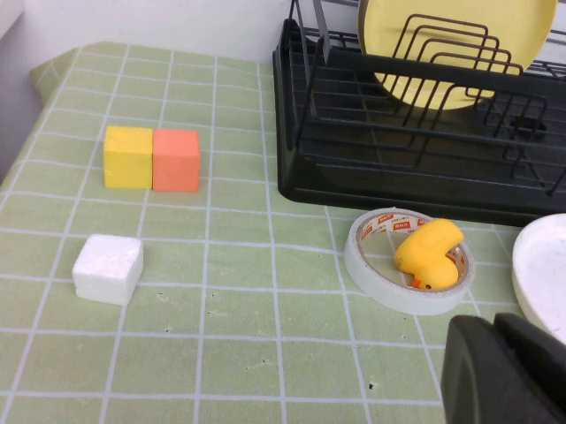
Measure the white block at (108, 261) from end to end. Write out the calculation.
Physical size ≈ 4.3 cm
Edges: (102, 301), (113, 236)
Apparent size = √((113 − 102)² + (301 − 236)²) = 66 px
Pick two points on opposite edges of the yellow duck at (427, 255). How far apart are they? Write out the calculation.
Physical size ≈ 5.1 cm
Edges: (423, 288), (433, 220)
Apparent size = √((433 − 423)² + (288 − 220)²) = 69 px
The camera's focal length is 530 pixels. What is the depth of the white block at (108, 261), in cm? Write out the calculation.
Distance = focal length × physical size ÷ apparent size = 530 × 4.3 ÷ 66 = 34.5 cm
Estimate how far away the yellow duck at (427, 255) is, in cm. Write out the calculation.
Distance = focal length × physical size ÷ apparent size = 530 × 5.1 ÷ 69 = 39.2 cm
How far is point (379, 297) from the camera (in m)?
0.383
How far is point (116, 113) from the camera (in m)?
0.535
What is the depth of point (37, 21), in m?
0.633
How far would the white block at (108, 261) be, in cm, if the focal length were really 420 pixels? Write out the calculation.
Distance = focal length × physical size ÷ apparent size = 420 × 4.3 ÷ 66 = 27.4 cm
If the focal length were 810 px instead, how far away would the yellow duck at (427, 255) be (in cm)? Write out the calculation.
Distance = focal length × physical size ÷ apparent size = 810 × 5.1 ÷ 69 = 59.9 cm
